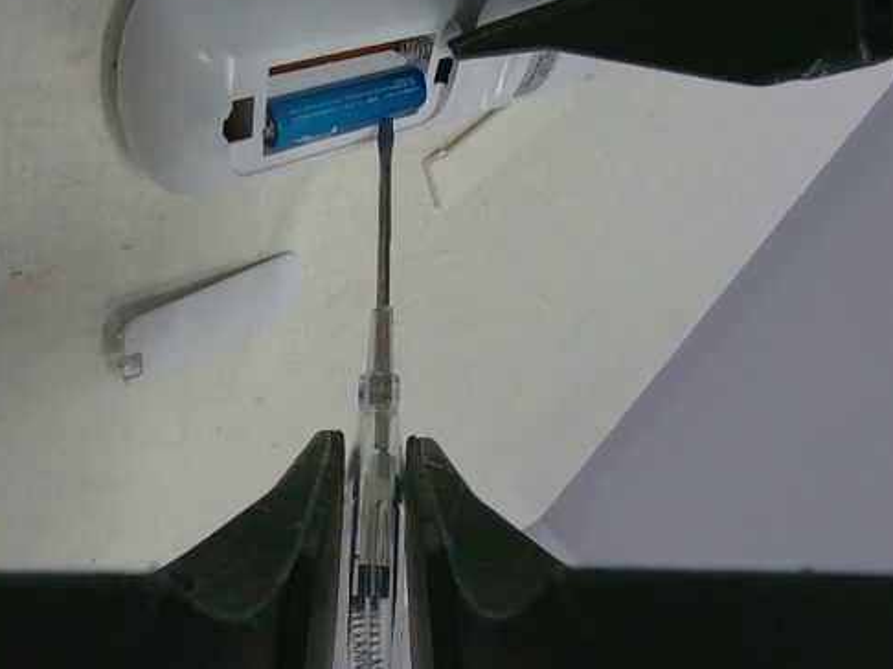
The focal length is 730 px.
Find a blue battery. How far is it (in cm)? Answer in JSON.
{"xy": [335, 109], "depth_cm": 16.1}
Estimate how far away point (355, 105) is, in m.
0.164
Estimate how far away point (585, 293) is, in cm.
41.0
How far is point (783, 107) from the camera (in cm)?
40.2
